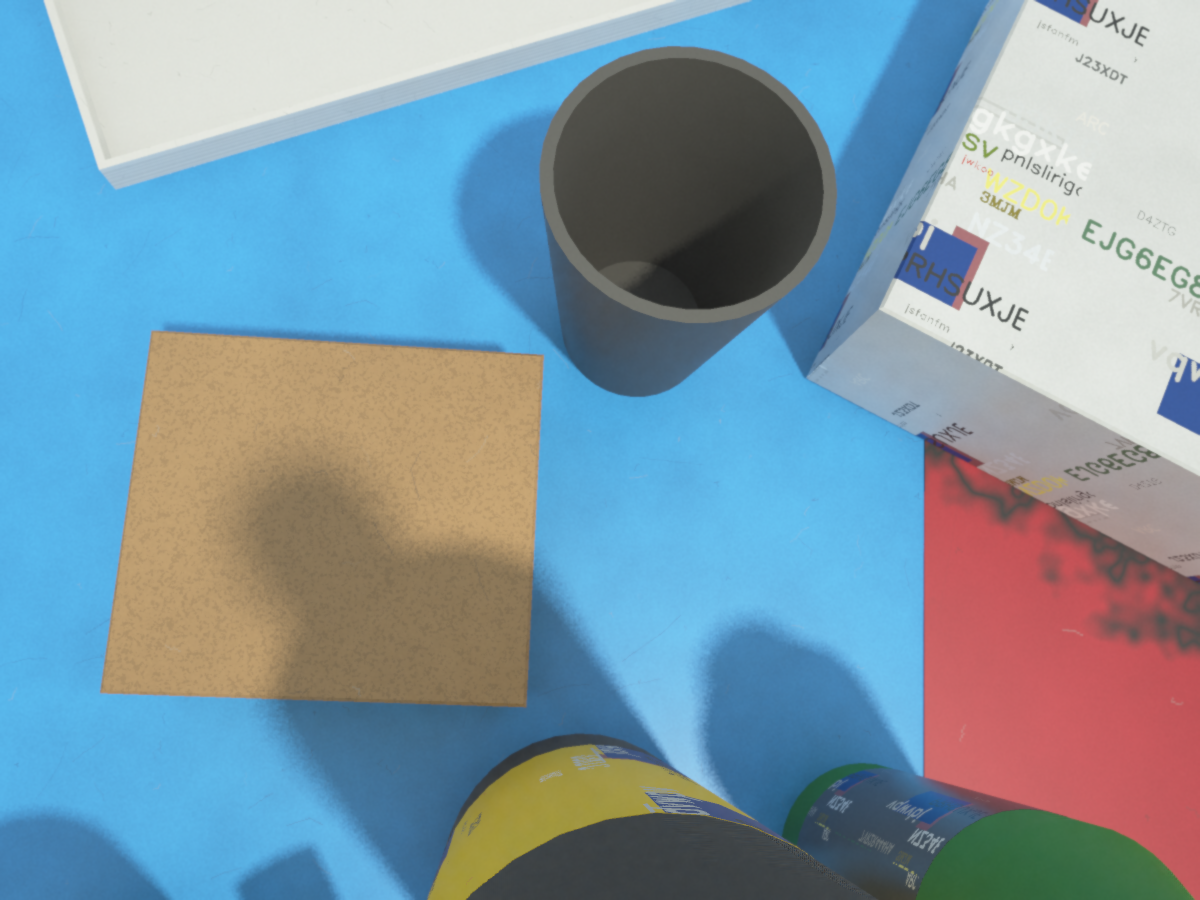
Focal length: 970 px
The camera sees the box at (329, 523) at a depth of 23.4 centimetres.
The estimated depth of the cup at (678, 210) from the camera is 27.5 centimetres.
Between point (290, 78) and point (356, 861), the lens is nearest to point (356, 861).
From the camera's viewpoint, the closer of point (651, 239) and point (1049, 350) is point (1049, 350).
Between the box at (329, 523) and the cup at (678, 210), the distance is 12.9 centimetres.
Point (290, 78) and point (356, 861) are 23.6 centimetres apart.
